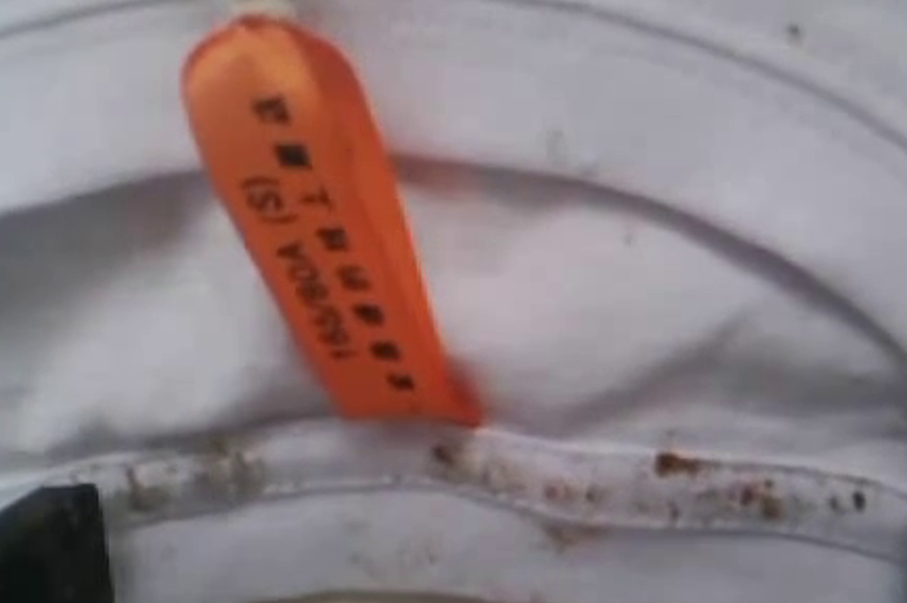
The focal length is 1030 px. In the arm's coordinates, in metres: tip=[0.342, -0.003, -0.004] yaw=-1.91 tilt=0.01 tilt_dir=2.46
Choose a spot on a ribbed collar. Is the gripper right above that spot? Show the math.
Ribbed collar: pixel (558, 511)
Where the gripper would land: (523, 511)
Error right in the picture ≈ 0.004 m
Error up in the picture ≈ -0.001 m
Picture right, in the arm's axes = (cos(yaw), sin(yaw)) = (cos(-1.91), sin(-1.91)) = (-0.333, -0.943)
Picture up, in the arm's axes = (-sin(yaw), cos(yaw)) = (0.943, -0.333)
Move = error right · picture right + error up · picture up = 0.004 · (-0.333, -0.943) + (-0.001) · (0.943, -0.333) = (-0.002, -0.003) m
Target = tip + move = (0.342, -0.003) + (-0.002, -0.003) = (0.340, -0.006) m
Distance to move = √((-0.002)² + (-0.003)²) = 0.004 m
Lined up (within 0.02 m)? 0.004 < 0.02, so yes
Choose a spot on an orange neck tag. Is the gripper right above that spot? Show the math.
Orange neck tag: pixel (323, 229)
Where the gripper would land: (523, 511)
Error right in the picture ≈ -0.021 m
Error up in the picture ≈ 0.039 m
Picture right, in the arm's axes = (cos(yaw), sin(yaw)) = (cos(-1.91), sin(-1.91)) = (-0.333, -0.943)
Picture up, in the arm's axes = (-sin(yaw), cos(yaw)) = (0.943, -0.333)
Move = error right · picture right + error up · picture up = -0.021 · (-0.333, -0.943) + 0.039 · (0.943, -0.333) = (0.044, 0.007) m
Target = tip + move = (0.342, -0.003) + (0.044, 0.007) = (0.386, 0.004) m
Distance to move = √(0.044² + 0.007²) = 0.045 m
Lined up (within 0.02 m)? 0.045 ≥ 0.02, so no
